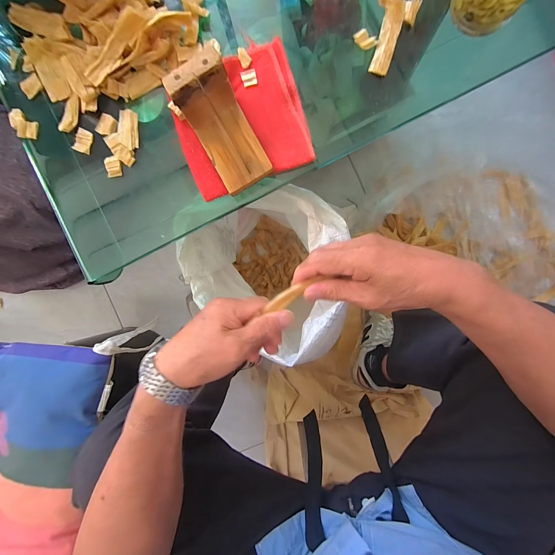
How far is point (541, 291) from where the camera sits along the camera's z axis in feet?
2.267

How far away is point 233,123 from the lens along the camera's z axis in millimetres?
314

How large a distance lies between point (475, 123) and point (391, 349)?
0.638 metres

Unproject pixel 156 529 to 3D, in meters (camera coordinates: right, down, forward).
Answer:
(-0.114, 0.237, 0.253)

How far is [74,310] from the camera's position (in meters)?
0.805

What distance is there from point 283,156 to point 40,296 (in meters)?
0.852

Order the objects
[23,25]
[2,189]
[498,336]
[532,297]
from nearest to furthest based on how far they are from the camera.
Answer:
[498,336] → [23,25] → [2,189] → [532,297]

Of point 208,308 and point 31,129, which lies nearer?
point 208,308

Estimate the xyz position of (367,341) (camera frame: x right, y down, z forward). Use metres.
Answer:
(0.223, 0.158, 0.665)

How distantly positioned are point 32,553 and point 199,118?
595mm

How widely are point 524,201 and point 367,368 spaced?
22.66 inches

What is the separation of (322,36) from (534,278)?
74.9 cm

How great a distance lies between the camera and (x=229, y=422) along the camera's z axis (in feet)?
2.443

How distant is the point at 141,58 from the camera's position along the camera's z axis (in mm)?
329

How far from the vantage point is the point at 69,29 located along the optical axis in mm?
337

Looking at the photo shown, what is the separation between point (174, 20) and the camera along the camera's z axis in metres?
0.325

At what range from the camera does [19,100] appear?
35.8cm

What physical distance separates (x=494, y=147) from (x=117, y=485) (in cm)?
102.2

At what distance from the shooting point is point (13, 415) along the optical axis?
0.353 m

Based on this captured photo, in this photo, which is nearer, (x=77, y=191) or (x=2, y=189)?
(x=77, y=191)

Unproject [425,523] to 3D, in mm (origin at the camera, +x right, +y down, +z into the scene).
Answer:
(188, 312, 342)

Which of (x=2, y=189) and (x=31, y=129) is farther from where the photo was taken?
(x=2, y=189)

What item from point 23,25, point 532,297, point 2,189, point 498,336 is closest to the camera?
point 498,336
